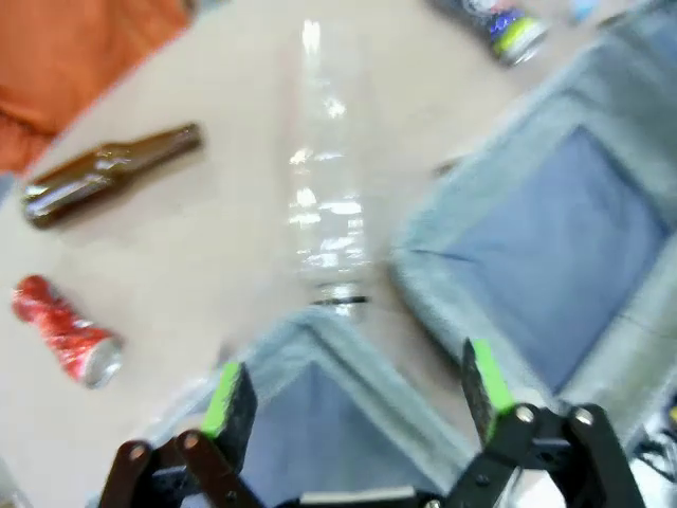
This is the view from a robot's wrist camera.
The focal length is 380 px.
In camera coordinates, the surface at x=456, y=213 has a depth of 30.4cm.
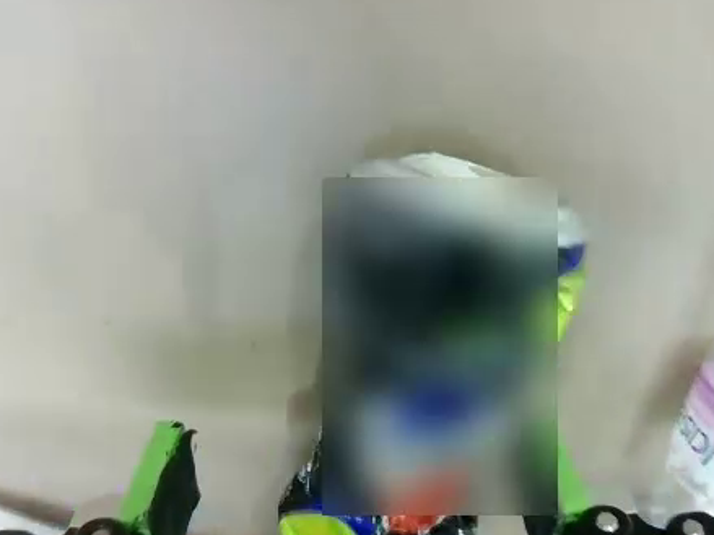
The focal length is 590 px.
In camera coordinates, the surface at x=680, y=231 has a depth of 17.2cm.
